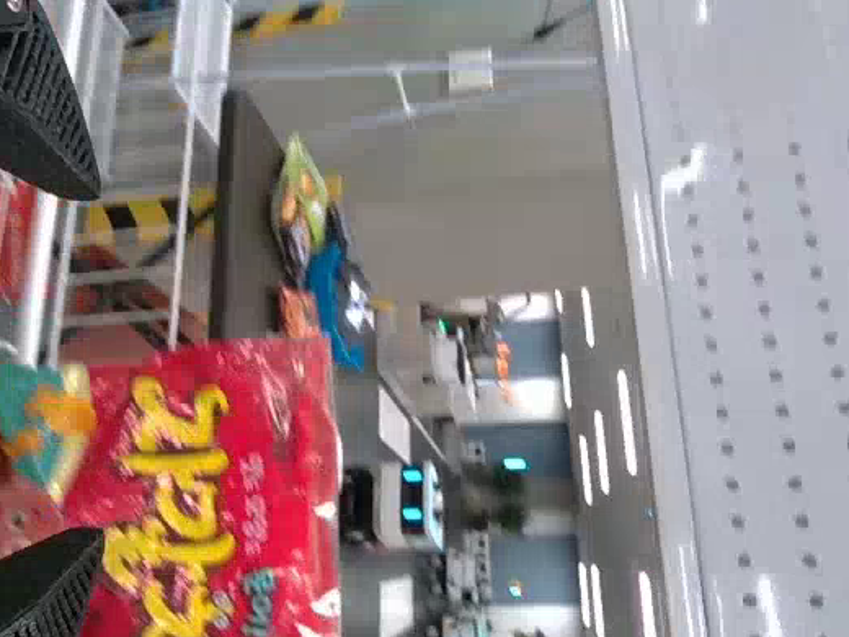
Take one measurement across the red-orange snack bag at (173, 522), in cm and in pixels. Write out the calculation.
Physical size ≈ 12.4 cm
Edges: (67, 522), (335, 522)
Size in pixels = 335 - 67 = 268 px
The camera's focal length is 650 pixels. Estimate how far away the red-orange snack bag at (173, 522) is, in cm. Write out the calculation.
Distance = focal length × physical size / size in pixels = 650 × 12.4 / 268 = 30.1 cm
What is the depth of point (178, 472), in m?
0.277
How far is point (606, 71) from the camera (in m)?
0.339
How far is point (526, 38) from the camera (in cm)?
170.5
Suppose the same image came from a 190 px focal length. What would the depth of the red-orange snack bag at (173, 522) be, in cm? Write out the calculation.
Distance = focal length × physical size / size in pixels = 190 × 12.4 / 268 = 8.8 cm
